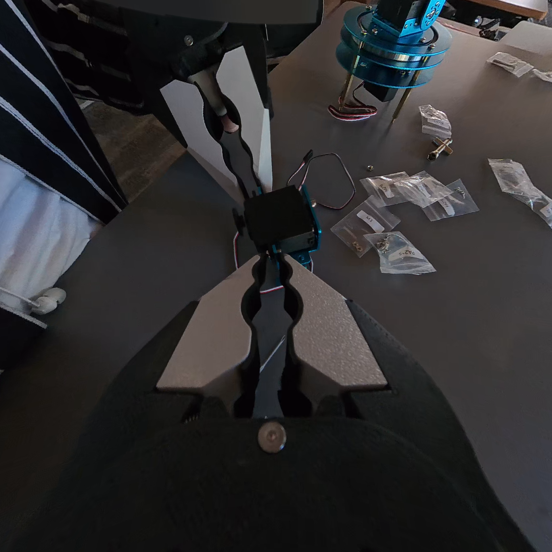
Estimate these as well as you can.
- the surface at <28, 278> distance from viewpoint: 0.16 meters
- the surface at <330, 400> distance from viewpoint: 0.06 meters
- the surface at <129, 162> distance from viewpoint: 1.62 meters
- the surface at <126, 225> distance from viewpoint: 0.21 meters
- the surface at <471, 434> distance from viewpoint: 0.16 meters
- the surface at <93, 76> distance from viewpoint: 0.25 meters
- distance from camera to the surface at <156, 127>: 1.79 meters
